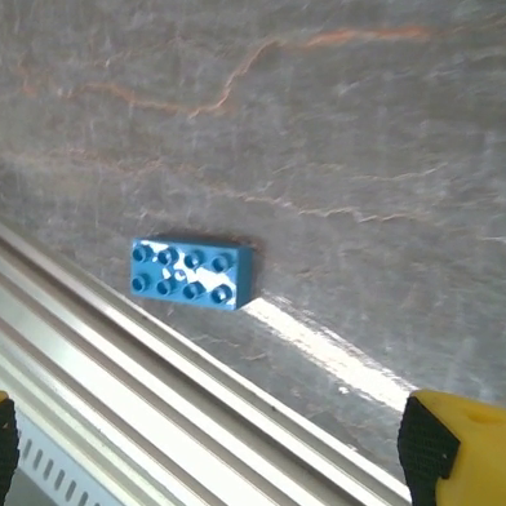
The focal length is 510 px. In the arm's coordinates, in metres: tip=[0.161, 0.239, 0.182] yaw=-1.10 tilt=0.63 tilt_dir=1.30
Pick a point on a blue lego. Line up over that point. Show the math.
Blue lego: at (198, 273)
Where the gripper would land: (374, 282)
Gap right in the picture ≈ -0.084 m
Gap up in the picture ≈ 0.002 m
Picture right, in the arm's axes = (cos(yaw), sin(yaw)) = (cos(-1.10), sin(-1.10)) = (0.454, -0.891)
Picture up, in the arm's axes = (-sin(yaw), cos(yaw)) = (0.891, 0.454)
Move = gap right × picture right + gap up × picture up = -0.084 × (0.454, -0.891) + 0.002 × (0.891, 0.454) = (-0.036, 0.076) m
New position = tip + move = (0.161, 0.239) + (-0.036, 0.076) = (0.125, 0.315) m
Length of the move = √((-0.036)² + 0.076²) = 0.084 m
Already lined up (within 0.02 m)? 0.084 ≥ 0.02, so no
